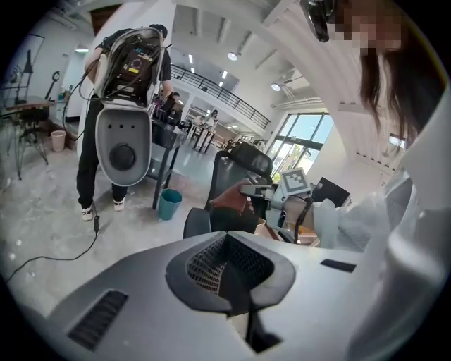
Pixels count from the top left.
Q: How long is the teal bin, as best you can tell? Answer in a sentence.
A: Judging from the image, the teal bin is about 33.9 cm long.
